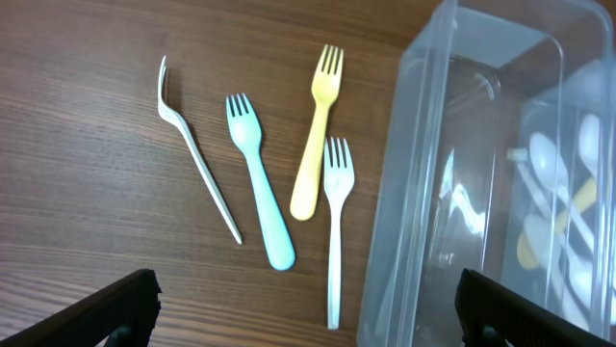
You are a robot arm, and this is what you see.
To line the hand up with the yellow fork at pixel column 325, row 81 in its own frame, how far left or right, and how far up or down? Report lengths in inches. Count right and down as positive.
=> (0.6, -0.9)
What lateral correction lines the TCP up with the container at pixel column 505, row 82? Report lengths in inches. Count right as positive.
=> 8.1
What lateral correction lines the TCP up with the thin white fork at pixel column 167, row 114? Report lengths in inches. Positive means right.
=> -4.6
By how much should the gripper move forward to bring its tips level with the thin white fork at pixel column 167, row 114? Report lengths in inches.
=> 7.2
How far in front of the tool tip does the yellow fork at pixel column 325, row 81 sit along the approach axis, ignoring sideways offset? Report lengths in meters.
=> 0.226
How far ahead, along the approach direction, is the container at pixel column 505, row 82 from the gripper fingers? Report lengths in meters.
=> 0.261
